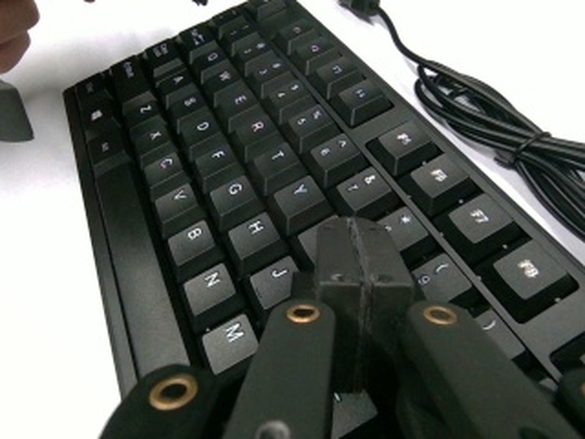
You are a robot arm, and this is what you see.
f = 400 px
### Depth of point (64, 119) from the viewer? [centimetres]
~21.6 centimeters

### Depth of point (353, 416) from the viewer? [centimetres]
~8.3 centimeters

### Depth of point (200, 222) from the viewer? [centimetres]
~13.7 centimeters

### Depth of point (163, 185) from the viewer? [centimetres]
~15.1 centimeters

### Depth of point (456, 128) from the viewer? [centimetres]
~15.4 centimeters

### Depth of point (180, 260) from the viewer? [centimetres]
~13.1 centimeters

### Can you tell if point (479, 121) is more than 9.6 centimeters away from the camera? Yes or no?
Yes

